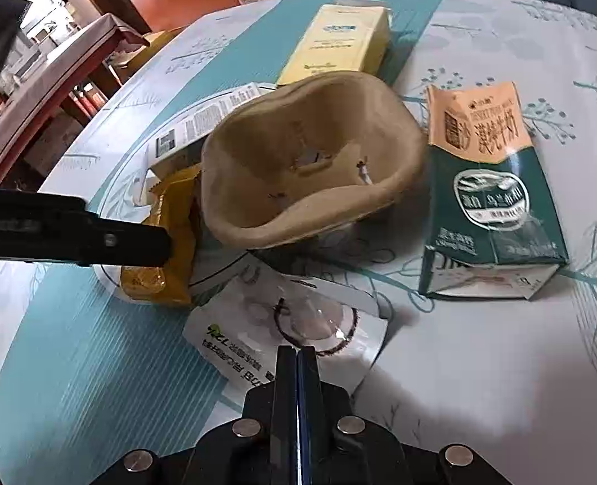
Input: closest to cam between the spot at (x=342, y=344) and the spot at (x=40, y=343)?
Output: The spot at (x=342, y=344)
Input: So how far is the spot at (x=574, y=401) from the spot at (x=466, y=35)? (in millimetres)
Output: 312 millimeters
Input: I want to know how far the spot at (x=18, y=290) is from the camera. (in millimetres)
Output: 267 millimeters
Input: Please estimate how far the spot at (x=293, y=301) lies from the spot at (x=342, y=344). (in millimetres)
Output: 32 millimeters
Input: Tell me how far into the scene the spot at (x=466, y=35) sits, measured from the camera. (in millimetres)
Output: 261 millimeters
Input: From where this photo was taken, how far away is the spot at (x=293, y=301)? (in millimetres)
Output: 165 millimeters
